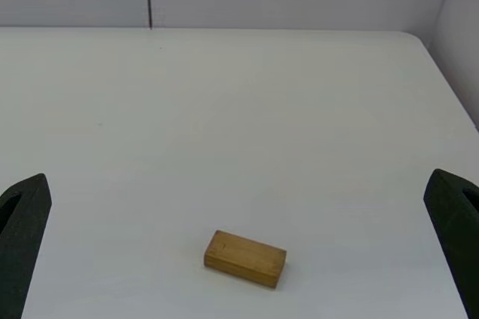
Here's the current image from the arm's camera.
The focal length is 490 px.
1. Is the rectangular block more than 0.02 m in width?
yes
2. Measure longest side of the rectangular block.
0.057 m.
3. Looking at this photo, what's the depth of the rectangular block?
Depth: 0.355 m.
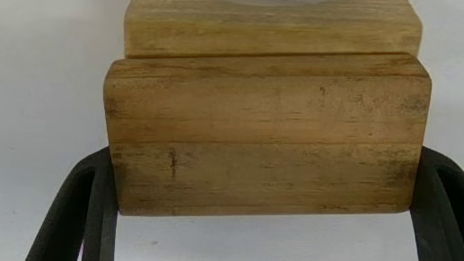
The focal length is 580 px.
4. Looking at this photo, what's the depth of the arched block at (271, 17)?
Depth: 0.126 m.
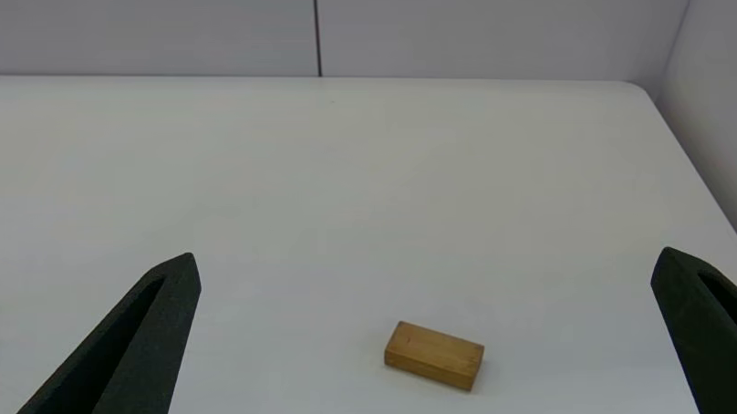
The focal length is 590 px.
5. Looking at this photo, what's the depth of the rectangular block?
Depth: 0.355 m.
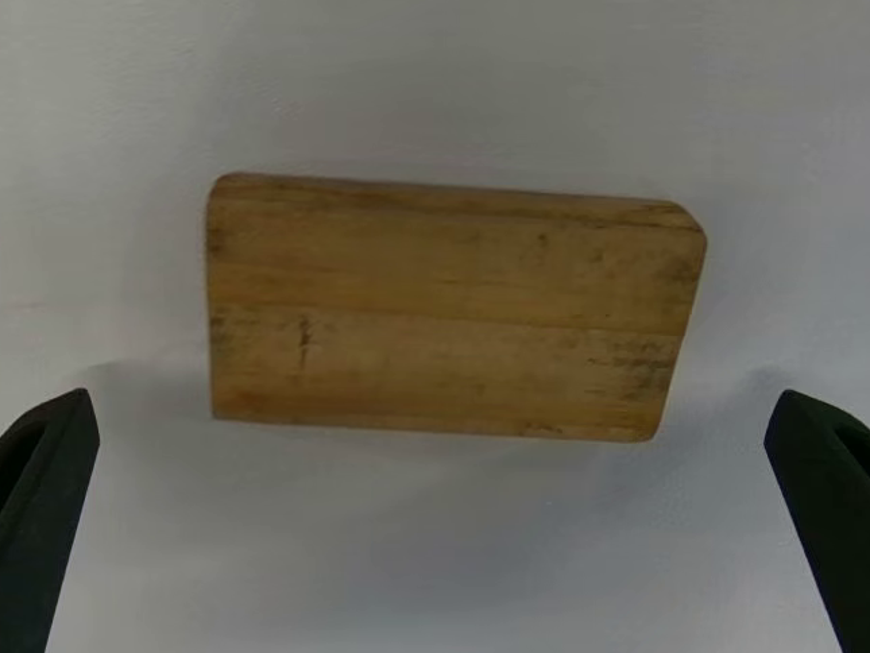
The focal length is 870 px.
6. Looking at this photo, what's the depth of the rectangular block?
Depth: 0.112 m.
